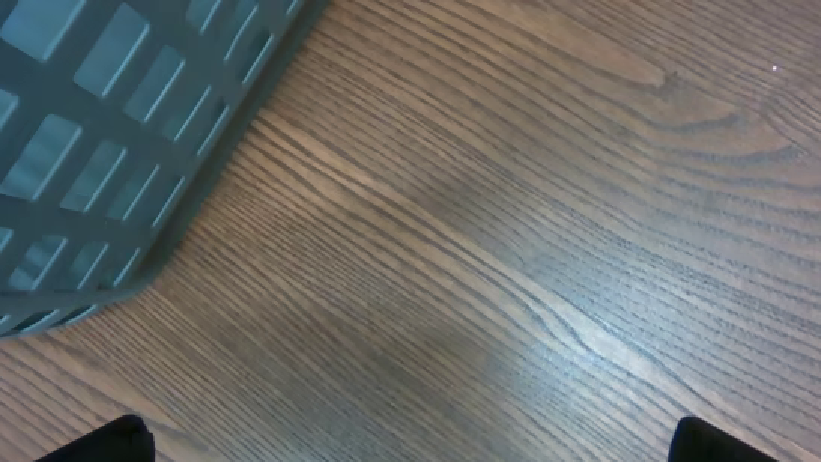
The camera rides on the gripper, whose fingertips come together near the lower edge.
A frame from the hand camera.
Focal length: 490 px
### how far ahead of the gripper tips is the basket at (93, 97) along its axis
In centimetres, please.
The basket at (93, 97): 7.7 centimetres.

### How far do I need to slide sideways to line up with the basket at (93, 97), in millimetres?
Around 89 millimetres left.

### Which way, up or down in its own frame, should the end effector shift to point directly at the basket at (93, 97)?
Move the gripper up.

